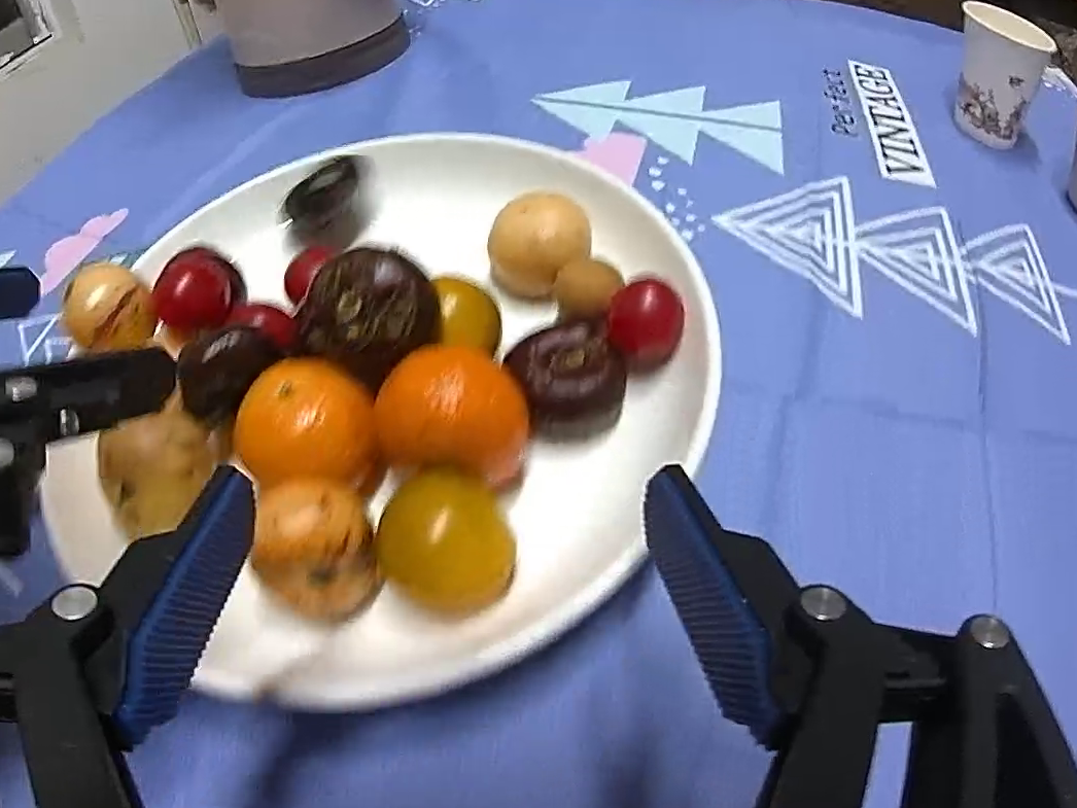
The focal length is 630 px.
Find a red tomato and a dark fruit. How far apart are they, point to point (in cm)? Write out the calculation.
Red tomato: at (649, 312), depth ≈ 19.8 cm
Dark fruit: at (368, 308), depth ≈ 18.8 cm
Offset across the image ≈ 8.9 cm
Depth offset = 19.8 - 18.8 = 1.0 cm
Distance = sqrt(offset across the image^2 + depth offset^2) = sqrt(8.9^2 + 1.0^2) = 9.0 cm
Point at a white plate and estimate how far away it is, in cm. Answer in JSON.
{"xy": [437, 186], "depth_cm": 30.2}
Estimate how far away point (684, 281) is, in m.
0.210
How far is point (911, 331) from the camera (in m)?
0.214
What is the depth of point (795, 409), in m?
0.204
